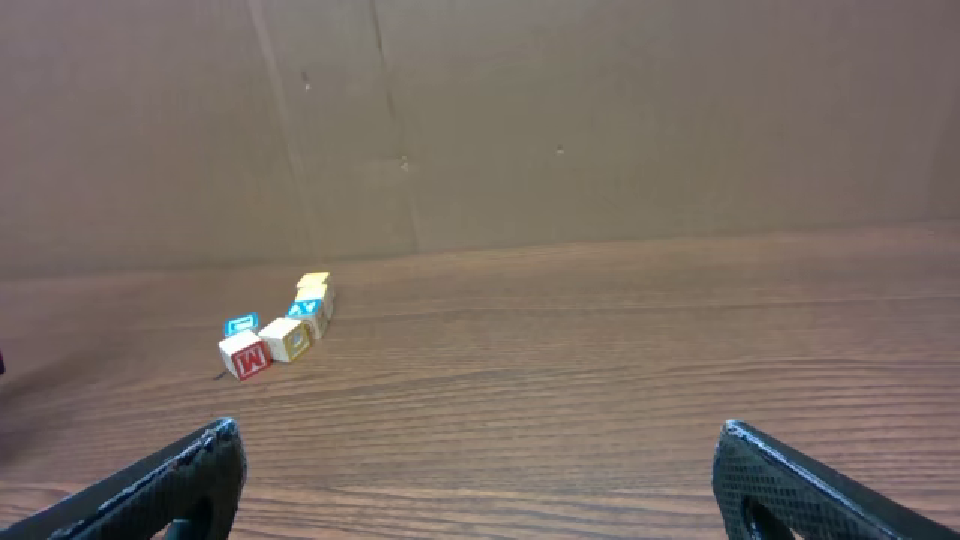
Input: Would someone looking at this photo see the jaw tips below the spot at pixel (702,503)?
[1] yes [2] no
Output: 2
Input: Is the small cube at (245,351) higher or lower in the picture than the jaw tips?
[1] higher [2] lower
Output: 1
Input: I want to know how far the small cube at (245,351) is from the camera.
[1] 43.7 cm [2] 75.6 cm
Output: 1
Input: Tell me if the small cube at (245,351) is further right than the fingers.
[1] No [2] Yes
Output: 1
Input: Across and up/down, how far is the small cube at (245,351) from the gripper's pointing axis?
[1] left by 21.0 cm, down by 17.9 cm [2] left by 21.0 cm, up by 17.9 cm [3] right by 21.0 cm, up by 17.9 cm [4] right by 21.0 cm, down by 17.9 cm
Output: 1
